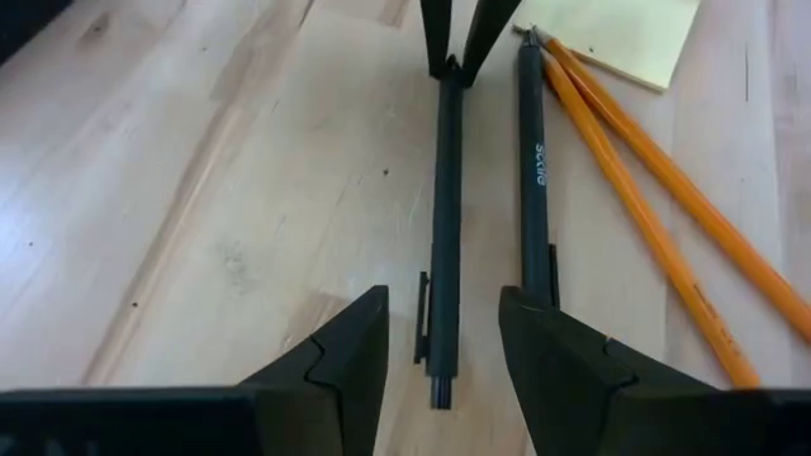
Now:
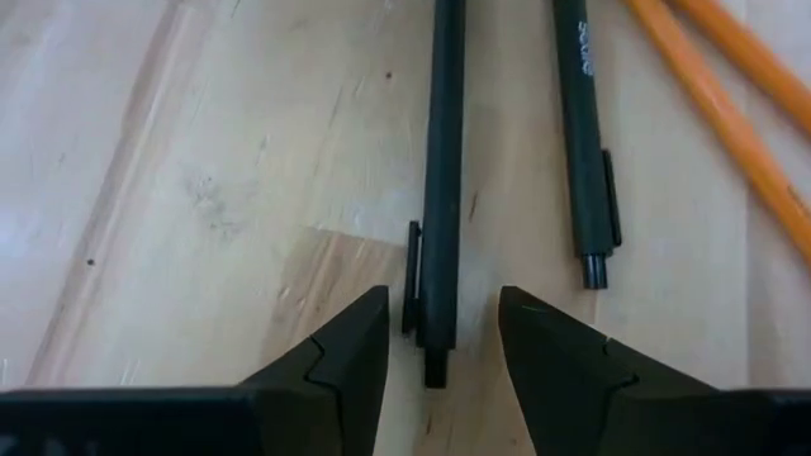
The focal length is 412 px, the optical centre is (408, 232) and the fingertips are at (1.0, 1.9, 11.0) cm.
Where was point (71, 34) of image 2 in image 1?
[143, 123]
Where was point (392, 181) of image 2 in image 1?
[381, 257]
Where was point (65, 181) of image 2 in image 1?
[123, 238]
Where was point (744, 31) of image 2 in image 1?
[668, 159]
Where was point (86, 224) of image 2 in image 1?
[135, 274]
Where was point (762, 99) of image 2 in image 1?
[682, 215]
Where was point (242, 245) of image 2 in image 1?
[258, 299]
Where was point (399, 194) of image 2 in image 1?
[387, 269]
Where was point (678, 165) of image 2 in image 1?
[612, 263]
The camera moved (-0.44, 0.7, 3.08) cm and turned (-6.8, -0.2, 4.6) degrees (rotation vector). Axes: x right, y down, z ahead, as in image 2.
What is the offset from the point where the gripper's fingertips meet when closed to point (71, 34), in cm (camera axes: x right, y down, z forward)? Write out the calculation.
Same point in image 1: (143, 123)
Lens distortion: small
Corrected for the turn = (143, 123) rotated by (6.8, 0.2, -4.6) degrees = (125, 92)
Parallax in y = 92 − 34 = 58 px
Pixels from centre = 92 − 232 = -140 px
Depth = (focal length × move down − pixels from centre × move ahead) / parallax = (412 × 0.7 − (-140) × 3.08) / 58 = (288.4 − (-431.2)) / 58 = 719.6 / 58 = 12.4 cm
Right of the camera ≈ -10.3 cm
Down from the camera ≈ -6.0 cm
Offset = (right, down, depth) − fingertips = (-10.3, -6.0, 12.4) − (1.0, 1.9, 11.0) = (-11.3, -7.9, 1.4) cm
Between the fingers? no
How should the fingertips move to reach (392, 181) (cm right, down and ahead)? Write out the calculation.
Same point in image 1: (381, 257)
Lens distortion: small
Corrected for the turn = (381, 257) rotated by (6.8, 0.2, -4.6) degrees = (383, 210)
Parallax in y = 210 − 181 = 29 px
Pixels from centre = 210 − 232 = -22 px
Depth = (focal length × move down − pixels from centre × move ahead) / parallax = (412 × 0.7 − (-22) × 3.08) / 29 = (288.4 − (-67.76)) / 29 = 356.16 / 29 = 12.3 cm
Right of the camera = (x − centre x) × depth / focal length = (392 − 408) × 12.3 / 412 = -0.5 cm
Down from the camera = (y − centre y) × depth / focal length = (181 − 232) × 12.3 / 412 = -1.5 cm
Offset = (right, down, depth) − fingertips = (-0.5, -1.5, 12.3) − (1.0, 1.9, 11.0) = (-1.5, -3.4, 1.3) cm
Between the fingers? no
